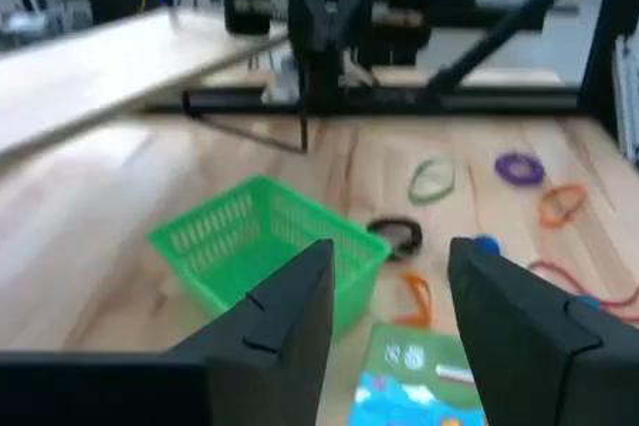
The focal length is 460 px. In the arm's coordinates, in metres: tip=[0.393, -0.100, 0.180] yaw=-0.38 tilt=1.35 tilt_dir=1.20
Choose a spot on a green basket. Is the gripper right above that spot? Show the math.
Green basket: at (225, 246)
Going straight down, the gripper lands: below the picture
Gap right in the picture: about -0.123 m
Gap up in the picture: about 0.210 m
Picture right, in the arm's axes = (cos(yaw), sin(yaw)) = (cos(-0.38), sin(-0.38)) = (0.929, -0.371)
Picture up, in the arm's axes = (-sin(yaw), cos(yaw)) = (0.371, 0.929)
Move = gap right * picture right + gap up * picture up = -0.123 * (0.929, -0.371) + 0.210 * (0.371, 0.929) = (-0.036, 0.241) m
New position = tip + move = (0.393, -0.100) + (-0.036, 0.241) = (0.357, 0.141) m
Distance to move = sqrt((-0.036)^2 + 0.241^2) = 0.244 m
Lined up (within 0.02 m)? 0.244 >= 0.02, so no
